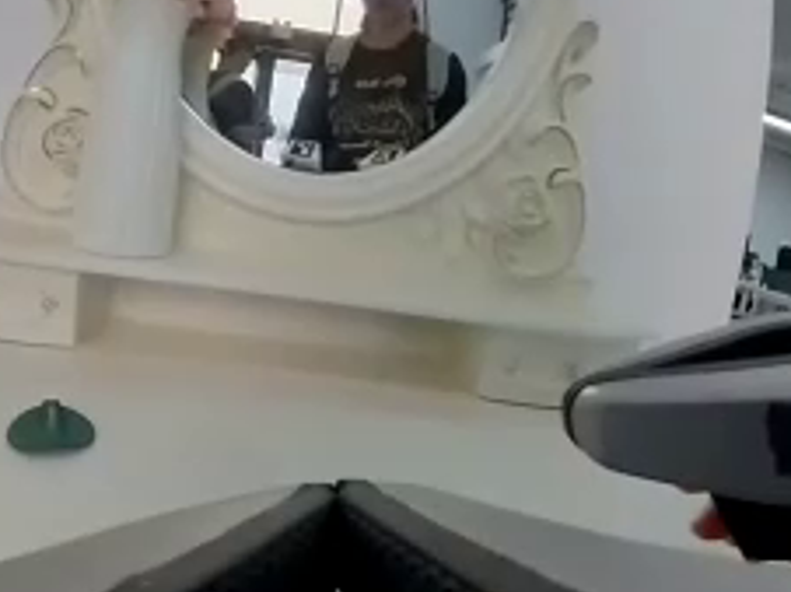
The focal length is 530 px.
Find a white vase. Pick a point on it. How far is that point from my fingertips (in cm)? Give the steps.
Where the fingertips would meet: pixel (368, 482), depth ≈ 11.0 cm
White vase: pixel (124, 194), depth ≈ 44.7 cm
Forward = object depth − fingertip depth = 44.7 − 11.0 = 33.7 cm
Right of the fingertips ≈ -19.1 cm
Down from the fingertips ≈ -9.4 cm
Straight-line distance = √(forward² + right² + down²) = √(33.7² + (-19.1)² + (-9.4)²) = 39.9 cm
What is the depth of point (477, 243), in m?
0.583
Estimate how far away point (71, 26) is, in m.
0.510
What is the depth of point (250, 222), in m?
0.561
